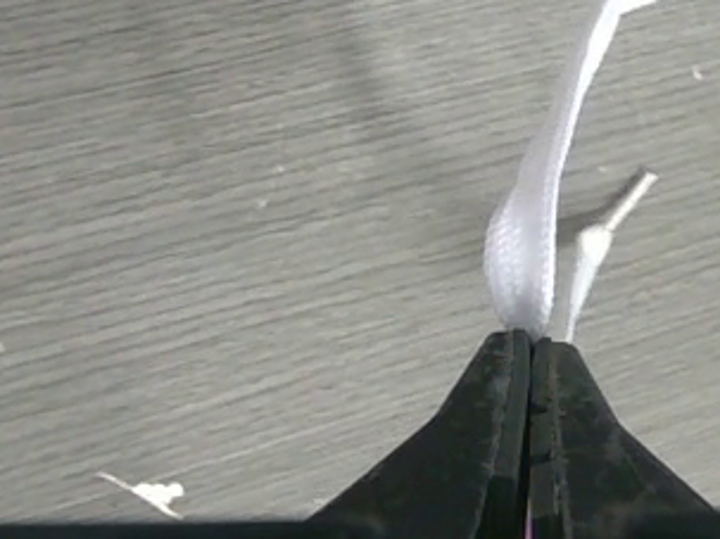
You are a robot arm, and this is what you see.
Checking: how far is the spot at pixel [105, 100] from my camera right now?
Close to 222 mm.
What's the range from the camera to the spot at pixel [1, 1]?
I'd estimate 211 mm.
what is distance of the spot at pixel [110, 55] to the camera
Approximately 219 mm.
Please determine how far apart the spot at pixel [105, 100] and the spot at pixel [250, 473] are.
100 mm or so.
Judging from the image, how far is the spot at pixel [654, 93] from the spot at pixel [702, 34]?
About 18 mm, straight-line.
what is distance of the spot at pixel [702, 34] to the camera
About 236 mm from the camera.
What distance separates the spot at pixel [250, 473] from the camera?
Roughly 267 mm from the viewpoint.
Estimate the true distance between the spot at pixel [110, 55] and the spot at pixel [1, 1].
It comes to 22 mm.
